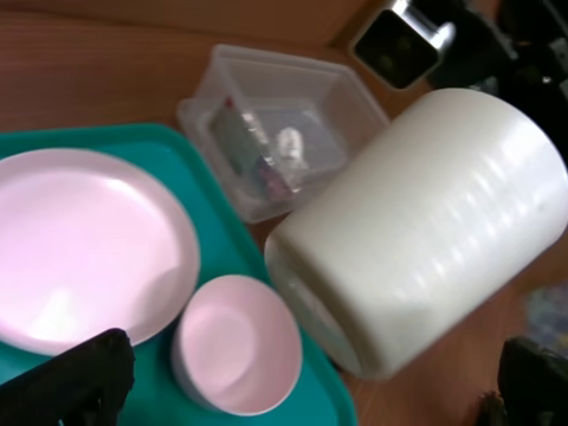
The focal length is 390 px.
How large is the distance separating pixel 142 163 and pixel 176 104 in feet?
0.412

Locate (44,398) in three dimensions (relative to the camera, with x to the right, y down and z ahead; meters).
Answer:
(-0.041, 0.032, 0.069)

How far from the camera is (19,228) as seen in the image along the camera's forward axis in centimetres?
31.9

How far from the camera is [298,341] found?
0.368m

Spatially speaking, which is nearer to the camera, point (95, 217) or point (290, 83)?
point (95, 217)

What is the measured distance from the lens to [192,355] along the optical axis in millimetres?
333

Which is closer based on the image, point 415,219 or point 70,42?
point 415,219

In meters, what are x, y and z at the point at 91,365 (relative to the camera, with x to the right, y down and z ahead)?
(-0.039, 0.031, 0.081)

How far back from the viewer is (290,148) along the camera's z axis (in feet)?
1.807

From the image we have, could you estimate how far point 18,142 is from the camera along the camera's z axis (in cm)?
34.9

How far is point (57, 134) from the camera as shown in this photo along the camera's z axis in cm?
37.1

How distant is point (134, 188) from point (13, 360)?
0.173 m

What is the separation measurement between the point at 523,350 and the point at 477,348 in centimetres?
67.2

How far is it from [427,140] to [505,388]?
8.0cm

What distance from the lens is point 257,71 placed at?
51.6cm

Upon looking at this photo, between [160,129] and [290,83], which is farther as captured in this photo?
[290,83]

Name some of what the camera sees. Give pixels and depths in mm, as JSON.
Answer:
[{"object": "wrapper", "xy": [246, 147], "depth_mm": 445}, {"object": "scrap", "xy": [286, 142], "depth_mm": 552}]

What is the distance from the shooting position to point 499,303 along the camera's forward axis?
0.799 meters
